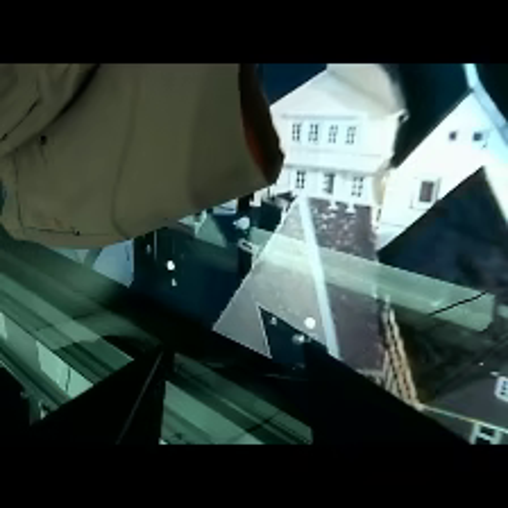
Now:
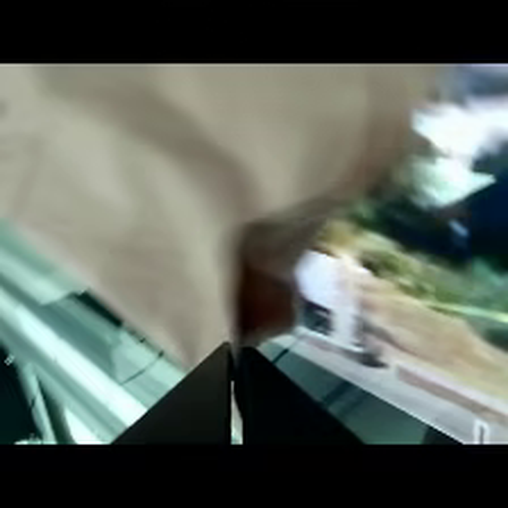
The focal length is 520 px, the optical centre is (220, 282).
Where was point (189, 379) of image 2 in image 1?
on the gripper
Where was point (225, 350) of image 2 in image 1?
on the gripper
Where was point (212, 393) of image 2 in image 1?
on the gripper
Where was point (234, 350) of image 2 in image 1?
on the gripper
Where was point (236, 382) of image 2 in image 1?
on the gripper
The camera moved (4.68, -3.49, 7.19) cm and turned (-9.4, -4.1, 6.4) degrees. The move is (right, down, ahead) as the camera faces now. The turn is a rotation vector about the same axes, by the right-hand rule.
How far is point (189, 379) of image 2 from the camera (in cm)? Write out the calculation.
In image 1: it moves with the camera, so can't triangulate
Estimated depth ≈ 13.4 cm
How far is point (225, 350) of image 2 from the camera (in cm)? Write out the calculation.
In image 1: it moves with the camera, so can't triangulate
Estimated depth ≈ 15.7 cm
